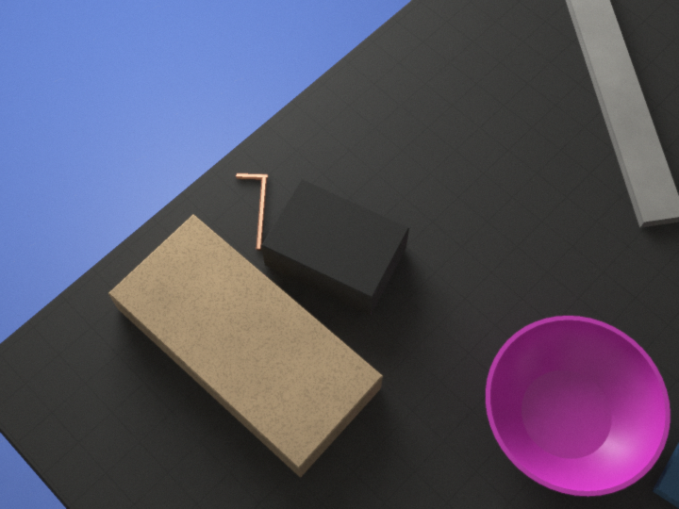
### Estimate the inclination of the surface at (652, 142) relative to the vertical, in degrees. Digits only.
90

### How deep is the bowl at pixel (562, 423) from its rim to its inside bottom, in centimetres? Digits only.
3

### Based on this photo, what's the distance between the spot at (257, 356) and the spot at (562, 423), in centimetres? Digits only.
20

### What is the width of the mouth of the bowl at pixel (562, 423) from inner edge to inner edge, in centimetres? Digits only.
11

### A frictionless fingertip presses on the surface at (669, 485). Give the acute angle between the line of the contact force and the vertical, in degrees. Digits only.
0

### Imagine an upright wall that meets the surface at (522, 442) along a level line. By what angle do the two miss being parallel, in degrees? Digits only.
50

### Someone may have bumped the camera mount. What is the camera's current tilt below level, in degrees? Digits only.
66

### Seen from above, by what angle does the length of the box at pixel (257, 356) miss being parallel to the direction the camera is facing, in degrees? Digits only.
49

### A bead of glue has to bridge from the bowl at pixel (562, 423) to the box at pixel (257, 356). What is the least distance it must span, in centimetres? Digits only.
6

